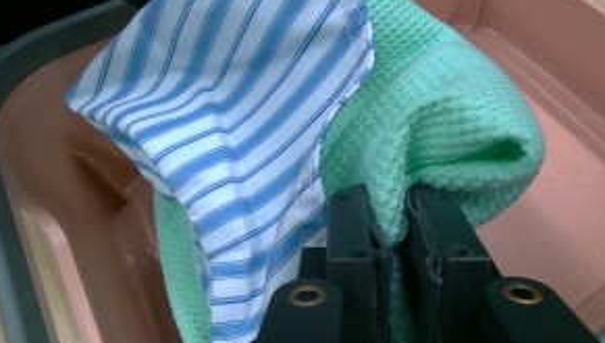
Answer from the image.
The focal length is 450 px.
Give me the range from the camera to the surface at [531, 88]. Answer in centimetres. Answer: About 24.9 centimetres from the camera.
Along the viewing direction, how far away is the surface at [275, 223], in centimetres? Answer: About 11.1 centimetres.
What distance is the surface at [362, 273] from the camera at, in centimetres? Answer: Looks like 7.3 centimetres.
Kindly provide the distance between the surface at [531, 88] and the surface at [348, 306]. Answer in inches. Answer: Somewhere around 8.9 inches.
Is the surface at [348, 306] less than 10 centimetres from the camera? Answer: yes
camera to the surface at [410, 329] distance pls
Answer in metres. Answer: 0.087 metres.
